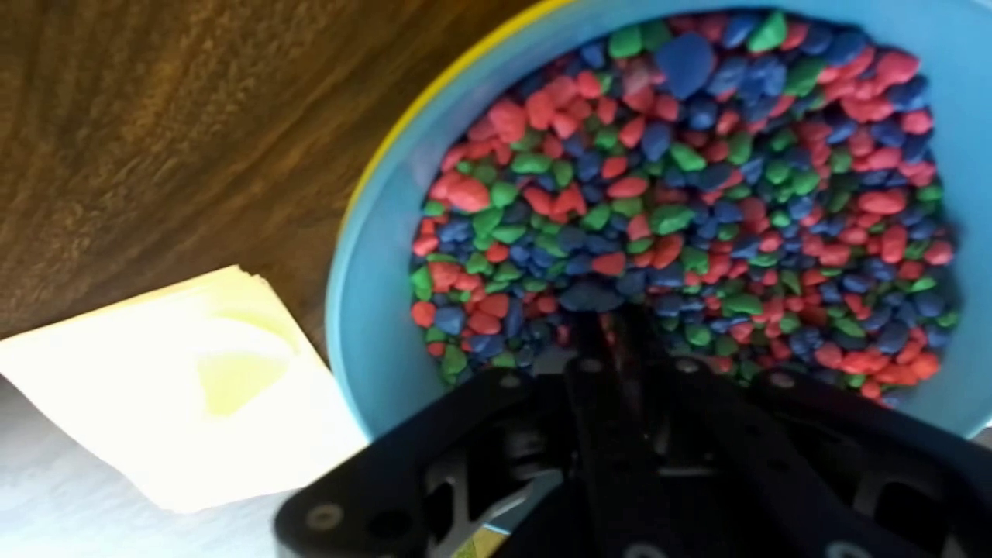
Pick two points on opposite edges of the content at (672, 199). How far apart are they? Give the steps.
True size ≈ 13.3 cm
Edges: (430, 188), (942, 213)
Size in the image = √((942 - 430)² + (213 - 188)²) = 513 px
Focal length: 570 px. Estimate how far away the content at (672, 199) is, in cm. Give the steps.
Distance from the camera = focal length × true size / size in the image = 570 × 13.3 / 513 = 14.8 cm
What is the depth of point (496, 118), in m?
0.12
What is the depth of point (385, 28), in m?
0.16
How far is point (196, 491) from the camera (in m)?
0.29
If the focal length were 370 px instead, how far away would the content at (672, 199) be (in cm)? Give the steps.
Distance from the camera = focal length × true size / size in the image = 370 × 13.3 / 513 = 9.6 cm
